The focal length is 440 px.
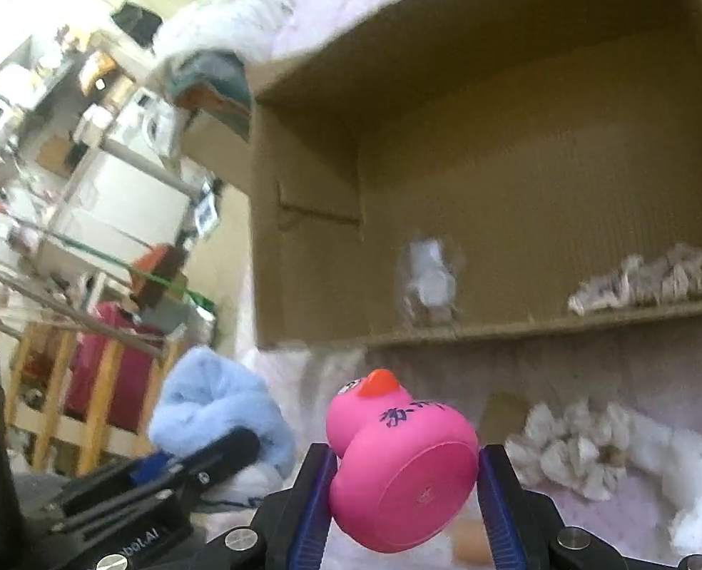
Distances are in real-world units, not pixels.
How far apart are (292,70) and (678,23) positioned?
0.244 meters

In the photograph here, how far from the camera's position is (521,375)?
0.711 ft

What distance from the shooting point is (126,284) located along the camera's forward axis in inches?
92.17

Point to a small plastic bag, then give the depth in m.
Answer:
(429, 280), 0.288 m

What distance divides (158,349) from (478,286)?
1.572 m

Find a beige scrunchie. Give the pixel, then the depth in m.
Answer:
[647, 280], 0.174 m

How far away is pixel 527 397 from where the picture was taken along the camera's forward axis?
20.9 centimetres

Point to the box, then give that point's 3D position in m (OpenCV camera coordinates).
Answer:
(312, 237), at (-0.028, -0.034, 0.313)

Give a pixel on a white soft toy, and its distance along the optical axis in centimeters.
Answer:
(690, 480), 12.2 centimeters

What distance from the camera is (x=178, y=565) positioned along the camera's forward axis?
7.1 cm

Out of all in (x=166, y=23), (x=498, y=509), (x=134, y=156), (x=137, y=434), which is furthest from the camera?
(x=134, y=156)

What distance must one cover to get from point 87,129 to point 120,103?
0.338m

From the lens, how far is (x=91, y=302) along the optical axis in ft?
6.998

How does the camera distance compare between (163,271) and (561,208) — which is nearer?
(561,208)

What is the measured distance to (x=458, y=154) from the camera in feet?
0.952

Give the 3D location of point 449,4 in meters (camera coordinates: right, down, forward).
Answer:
(0.048, -0.159, 0.204)

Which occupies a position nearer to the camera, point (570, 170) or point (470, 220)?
point (570, 170)

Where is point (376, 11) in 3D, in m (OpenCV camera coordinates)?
(0.009, -0.155, 0.213)

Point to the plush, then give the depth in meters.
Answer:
(220, 416), 0.199 meters

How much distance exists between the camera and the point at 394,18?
0.218 m

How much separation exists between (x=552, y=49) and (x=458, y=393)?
0.229m

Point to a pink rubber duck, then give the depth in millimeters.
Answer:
(398, 473), 95 millimeters

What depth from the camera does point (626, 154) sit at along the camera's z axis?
0.208 metres
